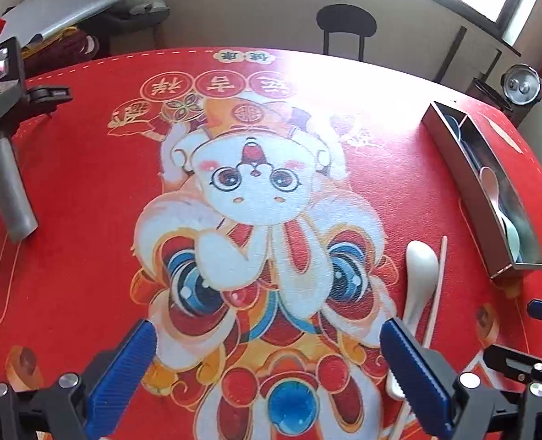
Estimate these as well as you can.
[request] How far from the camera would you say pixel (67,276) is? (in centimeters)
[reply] Somewhere near 18.1 cm.
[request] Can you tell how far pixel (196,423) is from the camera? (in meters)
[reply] About 0.142 m.
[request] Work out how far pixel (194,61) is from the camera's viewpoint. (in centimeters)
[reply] Roughly 38.6 cm.
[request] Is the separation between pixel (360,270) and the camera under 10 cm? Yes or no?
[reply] No
